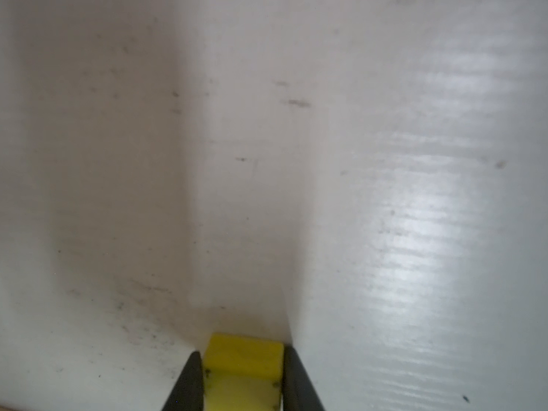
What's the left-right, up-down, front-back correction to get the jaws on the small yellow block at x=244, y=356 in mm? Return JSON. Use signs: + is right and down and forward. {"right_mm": 2, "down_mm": -7, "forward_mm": -3}
